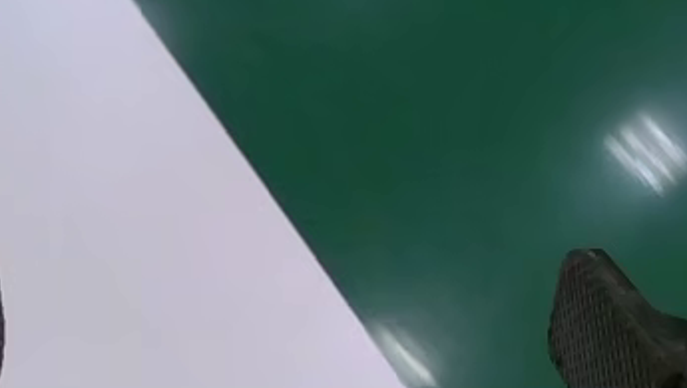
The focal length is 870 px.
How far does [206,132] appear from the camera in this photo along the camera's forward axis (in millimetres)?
544

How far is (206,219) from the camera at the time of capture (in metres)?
0.517

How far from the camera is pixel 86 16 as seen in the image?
22.01 inches

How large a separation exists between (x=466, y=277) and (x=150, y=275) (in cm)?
19.2

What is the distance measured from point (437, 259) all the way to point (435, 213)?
0.031m

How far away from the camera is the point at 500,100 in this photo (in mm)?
608

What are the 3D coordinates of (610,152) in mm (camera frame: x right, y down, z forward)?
(175, -27, 610)

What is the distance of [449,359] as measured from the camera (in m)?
0.515

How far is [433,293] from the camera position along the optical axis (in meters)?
0.533

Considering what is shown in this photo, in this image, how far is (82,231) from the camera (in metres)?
0.493

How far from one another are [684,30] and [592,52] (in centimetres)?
7.9

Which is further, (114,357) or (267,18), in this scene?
(267,18)

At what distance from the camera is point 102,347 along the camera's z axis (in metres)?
0.466

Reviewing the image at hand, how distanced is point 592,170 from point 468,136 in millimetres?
85

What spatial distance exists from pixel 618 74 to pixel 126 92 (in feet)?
1.123

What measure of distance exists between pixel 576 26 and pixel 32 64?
380 mm

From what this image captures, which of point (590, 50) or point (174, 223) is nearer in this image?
point (174, 223)

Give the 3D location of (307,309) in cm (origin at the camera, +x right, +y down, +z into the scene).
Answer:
(-2.2, 6.8, 50.8)

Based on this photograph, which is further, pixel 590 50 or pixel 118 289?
pixel 590 50

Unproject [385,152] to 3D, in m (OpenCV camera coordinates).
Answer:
(0.025, -0.026, 0.571)

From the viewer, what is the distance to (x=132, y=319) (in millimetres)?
477
